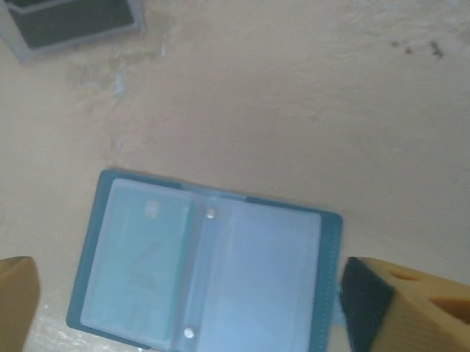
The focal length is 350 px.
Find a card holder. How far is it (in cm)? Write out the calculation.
Pixel: (261, 284)
Edge pixels: (83, 249), (332, 301)
Span in pixels = sqrt((332 - 83)^2 + (301 - 249)^2) = 254 px
Real span: about 15.8 cm
Distance from the camera = focal length * real span / span in pixels = 350 * 15.8 / 254 = 21.8 cm
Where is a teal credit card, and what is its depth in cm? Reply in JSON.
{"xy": [139, 266], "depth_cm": 22.1}
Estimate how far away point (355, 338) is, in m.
0.086
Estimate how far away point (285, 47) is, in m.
0.242
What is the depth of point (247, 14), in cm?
25.3
